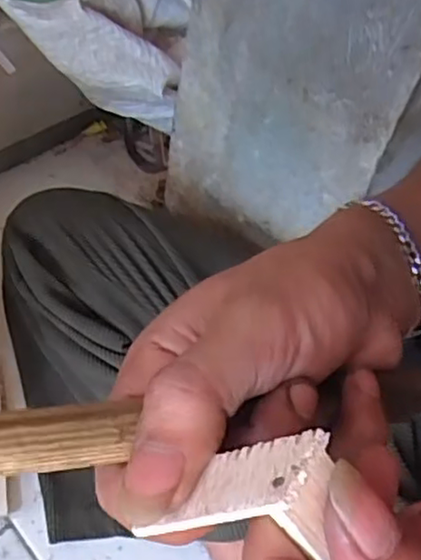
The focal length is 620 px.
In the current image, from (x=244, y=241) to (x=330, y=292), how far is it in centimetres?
44.9

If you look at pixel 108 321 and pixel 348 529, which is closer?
pixel 348 529

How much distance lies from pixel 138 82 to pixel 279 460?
0.54 m

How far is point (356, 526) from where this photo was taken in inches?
5.63

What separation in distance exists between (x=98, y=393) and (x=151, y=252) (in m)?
0.13

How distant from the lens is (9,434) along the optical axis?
0.535ft

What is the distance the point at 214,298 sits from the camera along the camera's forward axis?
203mm

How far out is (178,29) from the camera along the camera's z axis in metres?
0.71

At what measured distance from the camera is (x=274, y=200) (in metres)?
0.60

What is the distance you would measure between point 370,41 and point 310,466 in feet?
1.23

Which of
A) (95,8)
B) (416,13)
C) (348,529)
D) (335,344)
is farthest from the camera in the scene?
(95,8)

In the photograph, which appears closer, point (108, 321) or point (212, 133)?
point (108, 321)

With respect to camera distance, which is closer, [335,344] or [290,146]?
[335,344]

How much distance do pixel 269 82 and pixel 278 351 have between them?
0.40m

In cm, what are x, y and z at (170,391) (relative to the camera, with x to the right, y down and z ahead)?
(-1.1, 2.9, 16.6)

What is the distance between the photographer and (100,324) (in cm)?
50.2

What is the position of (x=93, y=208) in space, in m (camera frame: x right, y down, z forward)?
(-0.106, -0.065, 0.550)

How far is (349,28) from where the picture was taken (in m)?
0.45

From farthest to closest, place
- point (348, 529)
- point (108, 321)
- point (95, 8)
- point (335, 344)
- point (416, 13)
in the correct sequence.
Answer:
point (95, 8) > point (108, 321) > point (416, 13) > point (335, 344) > point (348, 529)

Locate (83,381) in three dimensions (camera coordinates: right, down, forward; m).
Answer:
(-0.106, 0.083, 0.514)

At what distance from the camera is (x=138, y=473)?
16.1 cm

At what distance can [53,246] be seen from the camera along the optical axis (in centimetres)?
52.5

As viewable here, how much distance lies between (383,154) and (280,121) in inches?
3.87
